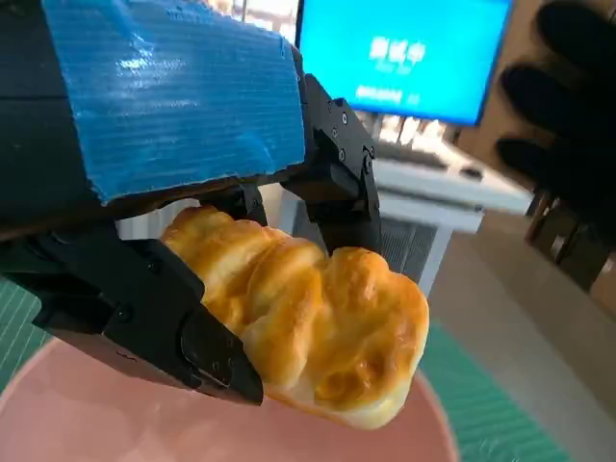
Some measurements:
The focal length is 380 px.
### How far away does the spot at 445,180 sit from the point where this was shot? I need it in mm. Format: JSON
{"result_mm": 1012}

### I want to know how far the spot at 82,448 is from the camera. I need it in mm. Format: JSON
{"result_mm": 181}

### Depth of the spot at 409,25 from the viewer? I need it in mm. Format: JSON
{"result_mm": 1039}

### Measure the spot at 451,211 to the spot at 445,180, straight line. I need it in mm. Format: JSON
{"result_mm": 98}

### Tell me the distance from the camera to the spot at 388,60. I need it in mm. Format: JSON
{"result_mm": 1069}

